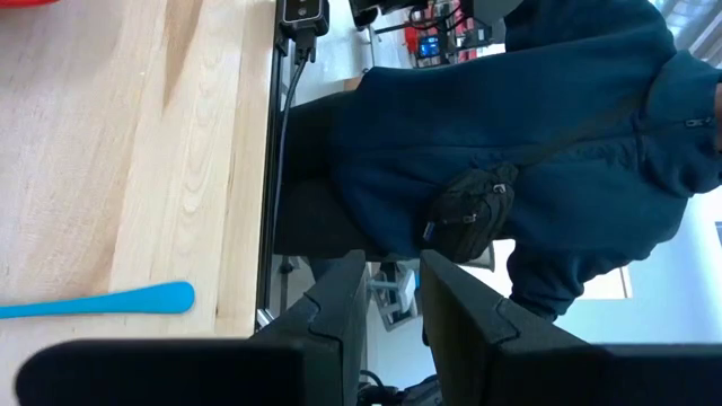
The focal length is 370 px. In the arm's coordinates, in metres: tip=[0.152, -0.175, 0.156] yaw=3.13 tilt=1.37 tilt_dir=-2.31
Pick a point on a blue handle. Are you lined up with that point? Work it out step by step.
Blue handle: at (166, 298)
Where the gripper would land, going straight down: (5, 304)
Offset right in the image ≈ 0.084 m
Offset up in the image ≈ 0.021 m
Image right, in the arm's axes = (cos(yaw), sin(yaw)) = (cos(3.13), sin(3.13)) = (-1.000, 0.012)
Image up, in the arm's axes = (-sin(yaw), cos(yaw)) = (-0.012, -1.000)
Move = offset right × image right + offset up × image up = 0.084 × (-1.000, 0.012) + 0.021 × (-0.012, -1.000) = (-0.084, -0.020) m
Target = tip + move = (0.152, -0.175) + (-0.084, -0.020) = (0.068, -0.195) m
Length of the move = √((-0.084)² + (-0.020)²) = 0.086 m
Lined up (within 0.02 m)? 0.086 ≥ 0.02, so no
